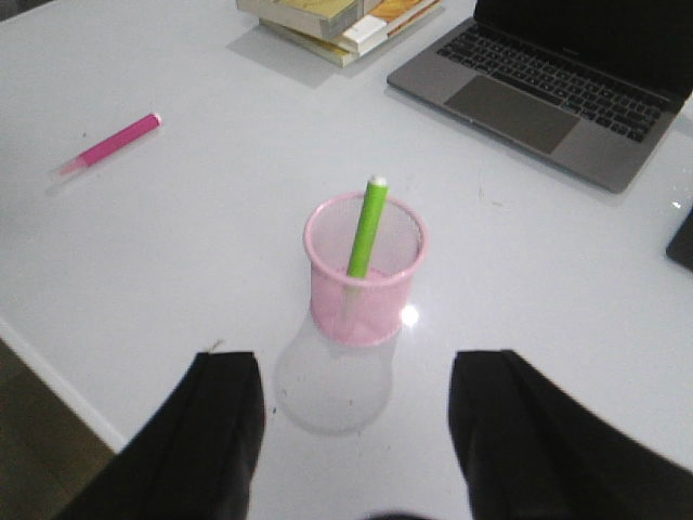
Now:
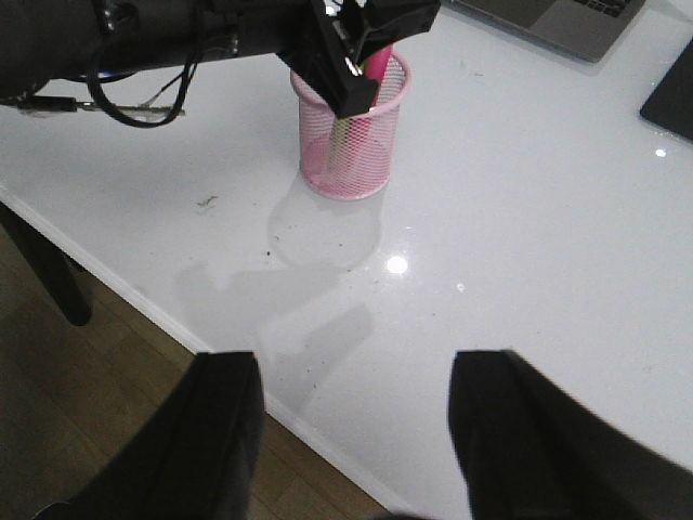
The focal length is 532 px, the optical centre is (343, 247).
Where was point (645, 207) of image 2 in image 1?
[674, 364]
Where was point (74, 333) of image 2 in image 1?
hidden
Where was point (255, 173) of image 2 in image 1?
[265, 313]
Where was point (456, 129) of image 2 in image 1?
[474, 265]
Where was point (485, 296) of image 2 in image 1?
hidden
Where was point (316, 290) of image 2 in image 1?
[323, 458]
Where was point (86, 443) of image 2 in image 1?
out of view
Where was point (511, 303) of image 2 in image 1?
hidden
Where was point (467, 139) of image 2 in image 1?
[485, 277]
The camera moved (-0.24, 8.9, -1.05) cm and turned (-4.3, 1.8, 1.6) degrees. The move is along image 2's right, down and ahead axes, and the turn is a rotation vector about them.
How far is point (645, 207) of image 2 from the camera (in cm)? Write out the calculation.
Same point in image 1: (674, 364)
Lens distortion: small
Corrected for the turn = (674, 364) rotated by (4.3, -1.8, -1.6) degrees = (650, 312)
Parallax in y = 312 - 207 = 105 px
Pixels from centre = 312 - 247 = 65 px
Depth = (focal length × move down - pixels from centre × move ahead) / parallax = (532 × 8.9 - 65 × (-1.05)) / 105 = (4734.8 - (-68.25)) / 105 = 4803.05 / 105 = 45.7 cm
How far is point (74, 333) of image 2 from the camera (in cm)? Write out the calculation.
Same point in image 1: hidden, so can't triangulate
Estimated depth ≈ 120.0 cm
